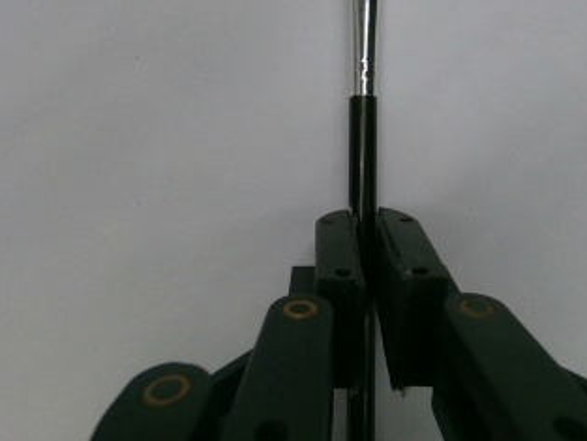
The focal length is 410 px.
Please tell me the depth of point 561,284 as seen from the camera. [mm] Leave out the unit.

104

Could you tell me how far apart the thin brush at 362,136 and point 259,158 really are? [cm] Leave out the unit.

2.9

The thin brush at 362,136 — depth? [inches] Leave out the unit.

4.3

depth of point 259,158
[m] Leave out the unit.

0.115

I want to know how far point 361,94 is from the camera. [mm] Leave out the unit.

111

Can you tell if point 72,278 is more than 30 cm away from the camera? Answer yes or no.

No.

